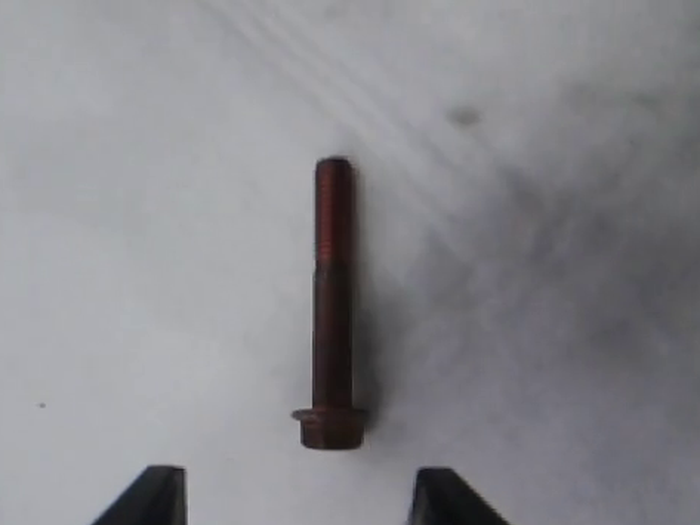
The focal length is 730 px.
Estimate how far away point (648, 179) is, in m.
0.163
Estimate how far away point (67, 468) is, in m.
0.227
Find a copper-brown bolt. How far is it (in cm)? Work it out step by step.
Position in the image: (333, 425)
Endpoints: (329, 158), (329, 448)
Size in pixels = 448 - 158 = 290 px
Physical size: about 7.3 cm
Depth = focal length * physical size / size in pixels = 730 * 7.3 / 290 = 18.4 cm
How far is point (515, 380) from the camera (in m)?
0.173
